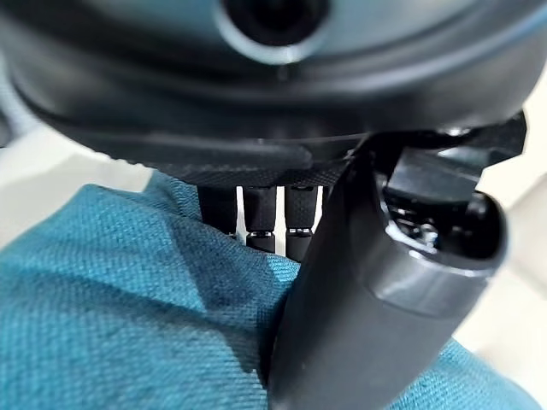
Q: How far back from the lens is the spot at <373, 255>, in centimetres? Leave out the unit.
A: 5.2
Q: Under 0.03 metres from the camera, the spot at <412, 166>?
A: No
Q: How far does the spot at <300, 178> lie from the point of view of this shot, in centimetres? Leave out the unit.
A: 8.3
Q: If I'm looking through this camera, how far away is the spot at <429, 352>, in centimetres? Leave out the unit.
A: 5.9
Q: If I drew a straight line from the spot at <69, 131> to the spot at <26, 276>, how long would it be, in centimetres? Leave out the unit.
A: 4.8
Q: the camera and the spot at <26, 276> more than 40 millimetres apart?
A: Yes
